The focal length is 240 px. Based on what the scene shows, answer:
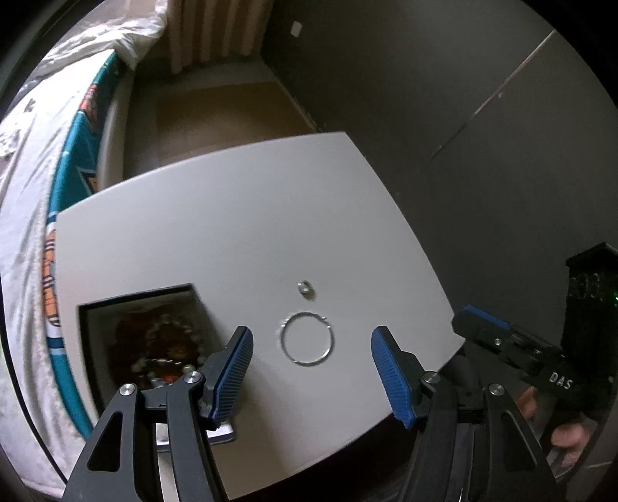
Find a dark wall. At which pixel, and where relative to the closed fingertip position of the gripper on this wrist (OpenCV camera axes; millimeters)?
[463, 96], offset (374, -456, 247)

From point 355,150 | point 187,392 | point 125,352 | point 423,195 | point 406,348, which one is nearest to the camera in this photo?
point 187,392

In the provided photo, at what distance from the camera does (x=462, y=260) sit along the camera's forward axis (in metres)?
0.570

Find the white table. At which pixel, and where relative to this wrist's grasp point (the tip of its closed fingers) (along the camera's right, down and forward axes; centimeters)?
(232, 231), offset (-7.8, -7.1, 9.5)

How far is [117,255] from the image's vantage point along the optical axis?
0.179 metres

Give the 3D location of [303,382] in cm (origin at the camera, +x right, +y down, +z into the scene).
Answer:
(-0.7, 10.2, 19.8)

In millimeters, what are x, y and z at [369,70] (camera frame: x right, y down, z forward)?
(196, -660, 570)

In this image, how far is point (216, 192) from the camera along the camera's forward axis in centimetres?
23.4

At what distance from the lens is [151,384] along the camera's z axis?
0.135 meters

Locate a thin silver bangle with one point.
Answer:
[306,339]

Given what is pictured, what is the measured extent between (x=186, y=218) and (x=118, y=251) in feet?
0.268

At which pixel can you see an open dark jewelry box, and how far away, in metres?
(150, 339), 0.144 metres

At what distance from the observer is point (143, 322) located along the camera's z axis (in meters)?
0.146

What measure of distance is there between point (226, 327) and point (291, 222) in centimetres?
12.4

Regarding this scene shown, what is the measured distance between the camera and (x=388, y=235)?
27.9 centimetres

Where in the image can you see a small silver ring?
[305, 287]

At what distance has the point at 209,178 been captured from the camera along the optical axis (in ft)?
0.776

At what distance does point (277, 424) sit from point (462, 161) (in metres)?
0.649

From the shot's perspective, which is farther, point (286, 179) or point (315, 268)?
point (286, 179)

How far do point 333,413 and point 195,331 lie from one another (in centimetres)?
14.4

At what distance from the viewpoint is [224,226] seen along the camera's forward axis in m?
0.225

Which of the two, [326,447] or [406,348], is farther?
[406,348]
